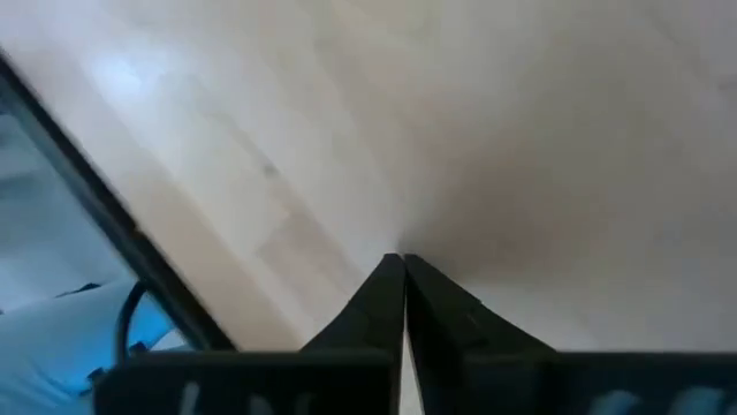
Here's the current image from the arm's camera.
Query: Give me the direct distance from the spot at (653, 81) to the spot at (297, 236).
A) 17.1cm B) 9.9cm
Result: B
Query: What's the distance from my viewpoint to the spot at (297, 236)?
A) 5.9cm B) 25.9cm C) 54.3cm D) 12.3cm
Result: D
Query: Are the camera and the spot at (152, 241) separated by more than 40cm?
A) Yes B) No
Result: B
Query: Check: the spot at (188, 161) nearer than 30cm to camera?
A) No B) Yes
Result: B
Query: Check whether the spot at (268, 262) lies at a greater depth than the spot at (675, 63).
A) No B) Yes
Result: B
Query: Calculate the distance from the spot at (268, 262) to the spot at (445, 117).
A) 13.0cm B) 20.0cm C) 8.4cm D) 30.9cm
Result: C
